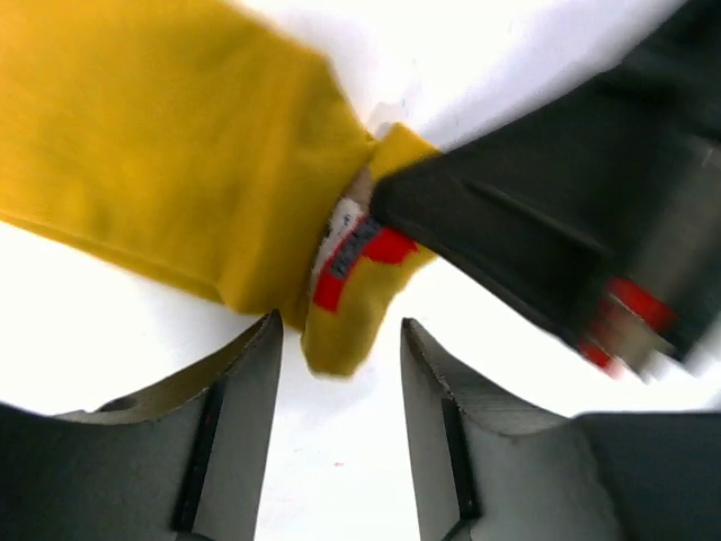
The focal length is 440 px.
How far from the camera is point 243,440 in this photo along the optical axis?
0.10 m

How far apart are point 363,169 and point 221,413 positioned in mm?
99

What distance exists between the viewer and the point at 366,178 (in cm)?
15.4

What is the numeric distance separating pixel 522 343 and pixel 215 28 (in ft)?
0.69

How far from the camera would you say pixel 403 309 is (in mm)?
201

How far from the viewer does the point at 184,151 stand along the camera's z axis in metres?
0.14

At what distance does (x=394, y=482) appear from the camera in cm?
23.5

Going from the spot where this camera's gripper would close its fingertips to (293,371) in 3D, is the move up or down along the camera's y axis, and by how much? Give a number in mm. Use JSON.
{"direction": "down", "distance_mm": 23}

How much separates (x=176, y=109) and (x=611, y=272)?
125mm

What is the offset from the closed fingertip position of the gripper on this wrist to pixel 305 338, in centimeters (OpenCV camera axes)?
(-1.2, 0.5, 0.2)

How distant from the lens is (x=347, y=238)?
14.8 cm

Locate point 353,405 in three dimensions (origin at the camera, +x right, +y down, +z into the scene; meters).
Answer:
(-0.003, 0.061, 0.205)

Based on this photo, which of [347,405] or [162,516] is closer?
[162,516]

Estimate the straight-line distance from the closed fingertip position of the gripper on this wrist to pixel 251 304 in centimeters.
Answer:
3.1

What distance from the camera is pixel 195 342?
0.531ft

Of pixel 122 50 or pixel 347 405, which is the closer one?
pixel 122 50

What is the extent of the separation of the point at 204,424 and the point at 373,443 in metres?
0.16

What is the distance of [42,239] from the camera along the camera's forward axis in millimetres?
131

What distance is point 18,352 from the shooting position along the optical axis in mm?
138

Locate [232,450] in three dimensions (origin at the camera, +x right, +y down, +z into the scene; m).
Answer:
(-0.026, 0.037, 0.092)

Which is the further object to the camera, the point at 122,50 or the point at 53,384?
the point at 53,384

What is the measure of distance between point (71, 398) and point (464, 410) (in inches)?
5.50

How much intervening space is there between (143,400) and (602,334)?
3.58 inches

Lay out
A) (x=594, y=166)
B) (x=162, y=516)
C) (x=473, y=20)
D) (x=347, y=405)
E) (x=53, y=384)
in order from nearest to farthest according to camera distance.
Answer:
1. (x=162, y=516)
2. (x=594, y=166)
3. (x=53, y=384)
4. (x=473, y=20)
5. (x=347, y=405)

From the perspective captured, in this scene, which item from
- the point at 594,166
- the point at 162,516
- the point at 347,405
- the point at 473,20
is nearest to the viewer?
the point at 162,516

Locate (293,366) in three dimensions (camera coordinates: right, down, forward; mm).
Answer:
(-27, 39, 184)

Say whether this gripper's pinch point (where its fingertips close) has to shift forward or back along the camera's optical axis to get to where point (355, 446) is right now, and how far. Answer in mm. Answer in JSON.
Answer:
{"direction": "forward", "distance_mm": 65}
